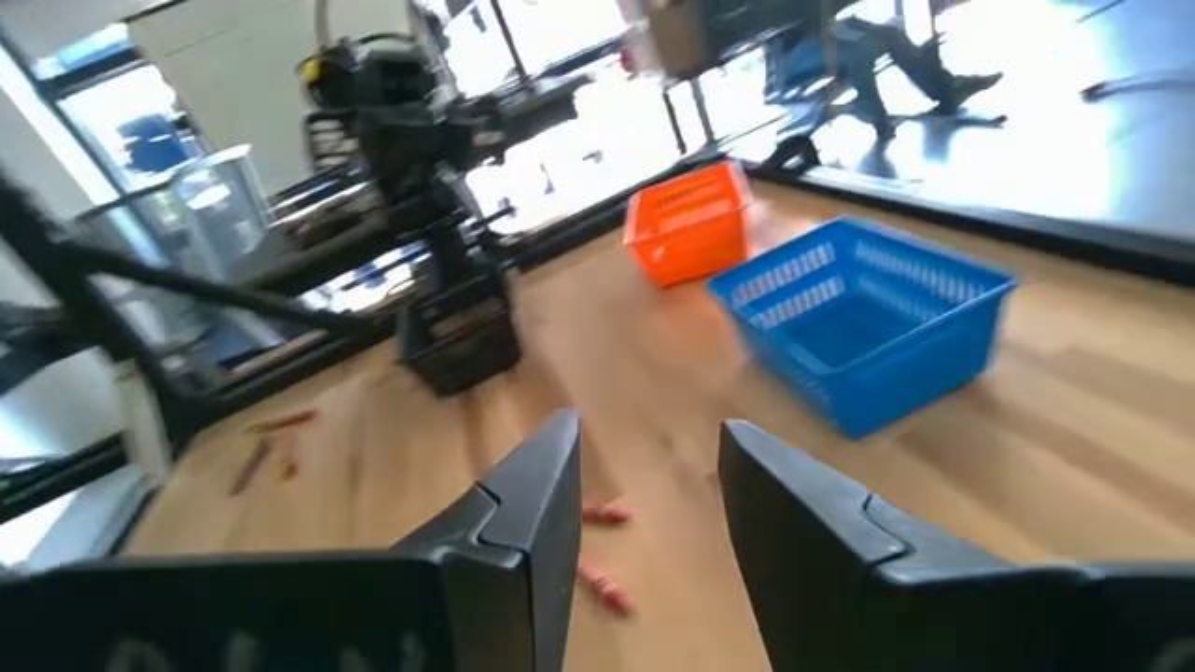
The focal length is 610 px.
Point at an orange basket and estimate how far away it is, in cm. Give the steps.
Location: (691, 239)
Opposite edges: (632, 248), (746, 206)
Size in pixels = √((746 − 632)² + (248 − 206)²) = 121 px
Actual size ≈ 10.4 cm
Distance from the camera = focal length × actual size ÷ size in pixels = 610 × 10.4 ÷ 121 = 52.4 cm
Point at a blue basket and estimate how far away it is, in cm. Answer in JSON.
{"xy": [865, 308], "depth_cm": 40.9}
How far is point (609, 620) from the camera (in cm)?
28.4
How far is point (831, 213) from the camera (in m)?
0.574
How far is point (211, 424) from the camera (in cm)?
70.3
